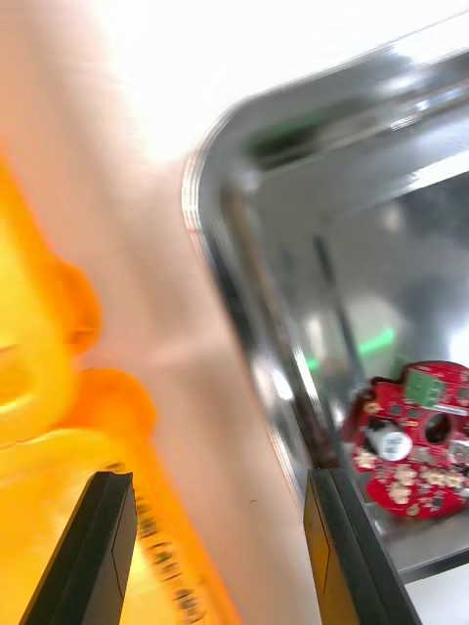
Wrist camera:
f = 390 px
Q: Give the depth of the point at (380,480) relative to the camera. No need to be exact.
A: I'd estimate 8 inches.
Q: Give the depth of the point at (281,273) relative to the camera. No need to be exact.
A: I'd estimate 7 inches.
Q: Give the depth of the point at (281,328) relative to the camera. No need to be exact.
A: I'd estimate 8 inches.
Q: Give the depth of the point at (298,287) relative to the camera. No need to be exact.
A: I'd estimate 8 inches.
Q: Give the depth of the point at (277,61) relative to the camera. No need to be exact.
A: I'd estimate 7 inches.
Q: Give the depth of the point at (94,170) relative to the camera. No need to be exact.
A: I'd estimate 7 inches.
